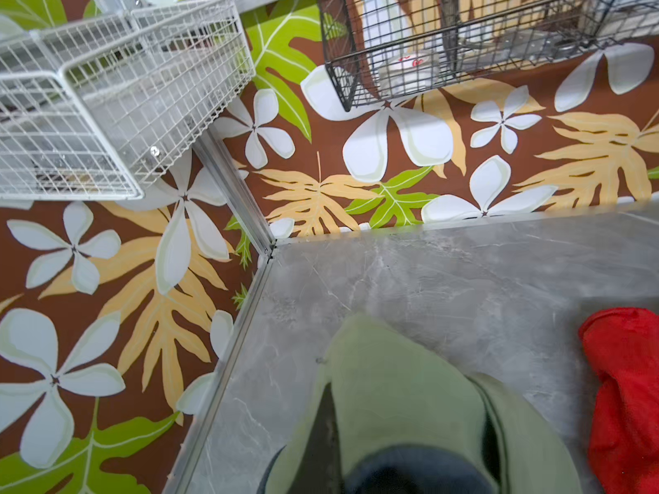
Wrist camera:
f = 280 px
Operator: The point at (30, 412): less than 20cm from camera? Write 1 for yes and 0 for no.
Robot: 0
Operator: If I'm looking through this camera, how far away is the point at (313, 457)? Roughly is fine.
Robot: 7cm
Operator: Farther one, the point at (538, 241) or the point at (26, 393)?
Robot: The point at (538, 241)
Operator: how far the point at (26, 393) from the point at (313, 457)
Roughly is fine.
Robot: 36cm
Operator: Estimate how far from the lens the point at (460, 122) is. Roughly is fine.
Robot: 42cm
